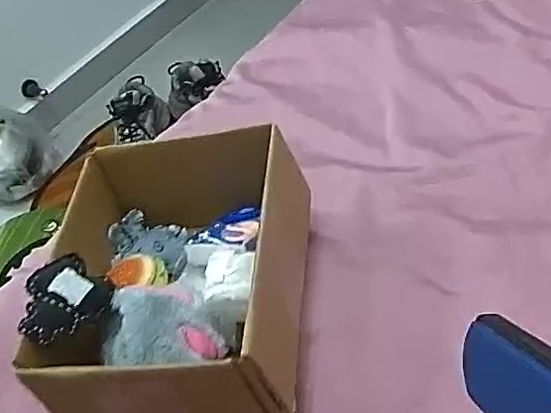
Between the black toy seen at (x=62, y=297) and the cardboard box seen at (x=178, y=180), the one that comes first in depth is the black toy.
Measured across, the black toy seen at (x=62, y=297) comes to 6 cm.
